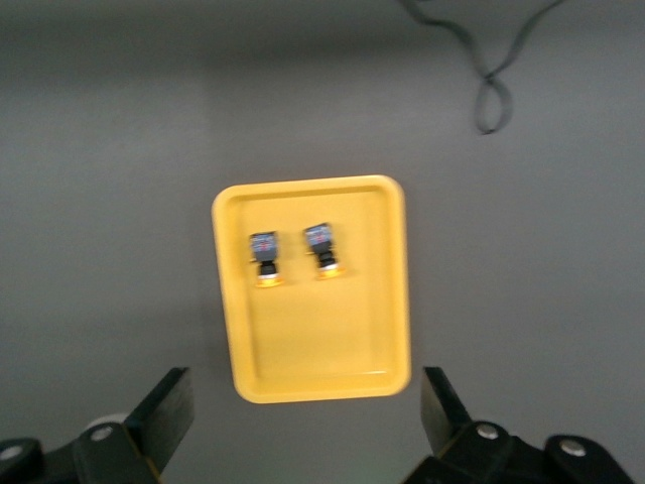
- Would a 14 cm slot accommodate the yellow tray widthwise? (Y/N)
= N
